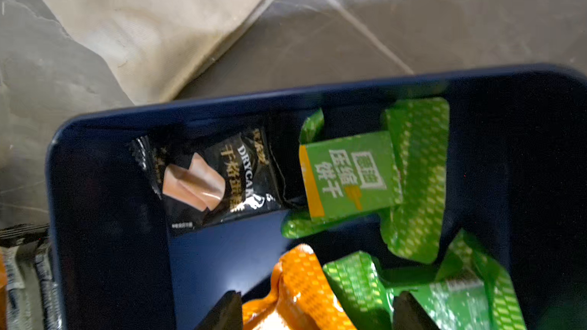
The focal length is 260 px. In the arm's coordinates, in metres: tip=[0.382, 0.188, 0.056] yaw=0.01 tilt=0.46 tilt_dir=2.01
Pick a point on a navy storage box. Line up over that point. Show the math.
Navy storage box: pixel (164, 281)
Where the gripper would land: (324, 264)
Offset right in the picture ≈ -0.100 m
Offset up in the picture ≈ -0.024 m
Picture right, in the arm's axes = (cos(yaw), sin(yaw)) = (cos(0.01), sin(0.01)) = (1.000, 0.010)
Picture up, in the arm's axes = (-sin(yaw), cos(yaw)) = (-0.010, 1.000)
Move = offset right * picture right + offset up * picture up = -0.100 * (1.000, 0.010) + (-0.024) * (-0.010, 1.000) = (-0.100, -0.025) m
Target = tip + move = (0.382, 0.188) + (-0.100, -0.025) = (0.282, 0.163) m
Distance to move = sqrt((-0.100)^2 + (-0.025)^2) = 0.103 m
Lined up already (within 0.02 m)? 0.103 >= 0.02, so no
